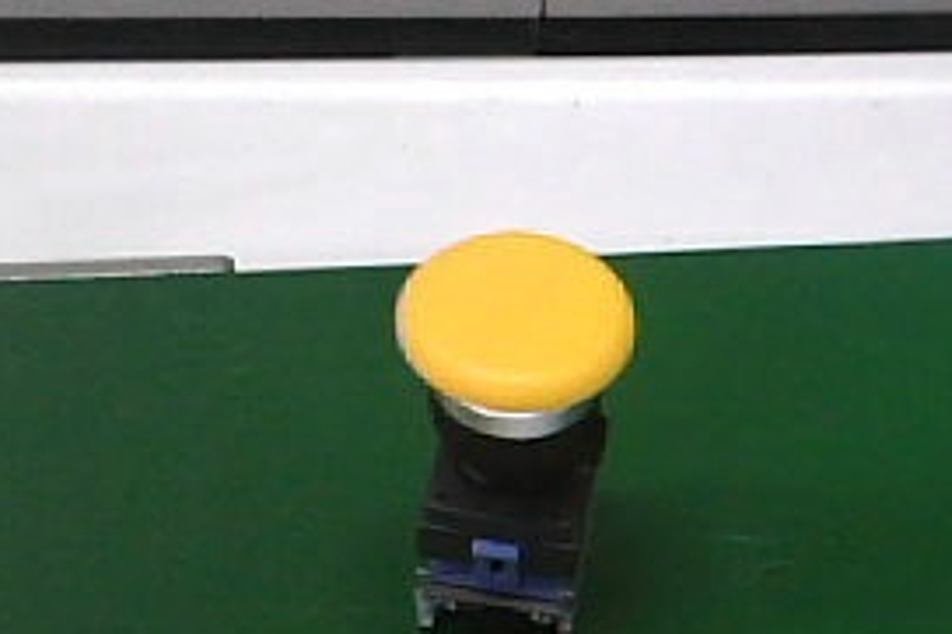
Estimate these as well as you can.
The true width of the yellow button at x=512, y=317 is 3.7 centimetres.
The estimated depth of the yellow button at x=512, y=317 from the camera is 26.8 centimetres.
